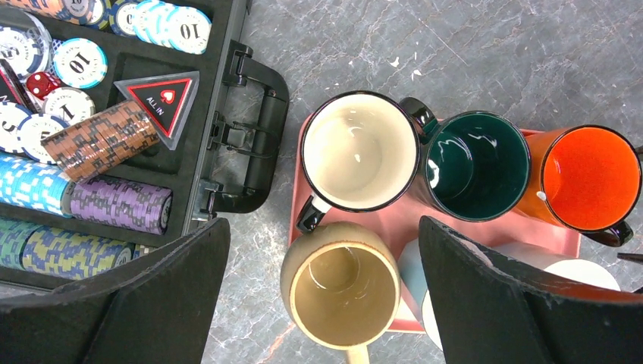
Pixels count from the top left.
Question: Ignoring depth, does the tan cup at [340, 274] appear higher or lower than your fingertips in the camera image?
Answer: lower

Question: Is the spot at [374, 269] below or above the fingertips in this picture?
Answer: below

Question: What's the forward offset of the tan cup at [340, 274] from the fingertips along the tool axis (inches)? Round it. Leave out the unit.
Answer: 2

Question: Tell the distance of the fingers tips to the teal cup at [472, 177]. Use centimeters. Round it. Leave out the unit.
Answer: 24

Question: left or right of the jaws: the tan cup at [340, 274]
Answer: right

